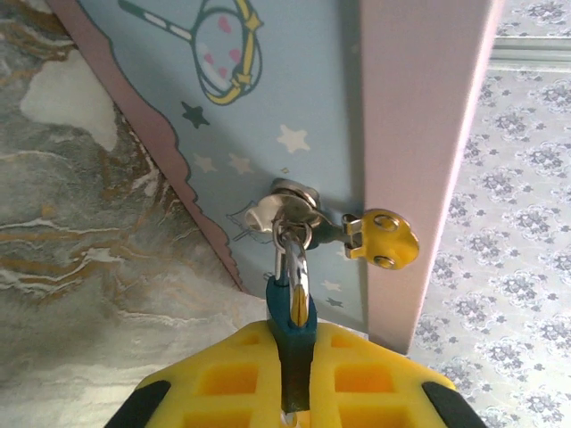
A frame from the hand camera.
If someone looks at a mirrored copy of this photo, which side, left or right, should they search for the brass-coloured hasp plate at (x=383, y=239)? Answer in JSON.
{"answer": "left"}
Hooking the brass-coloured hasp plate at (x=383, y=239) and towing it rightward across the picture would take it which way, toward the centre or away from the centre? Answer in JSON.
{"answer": "away from the centre"}
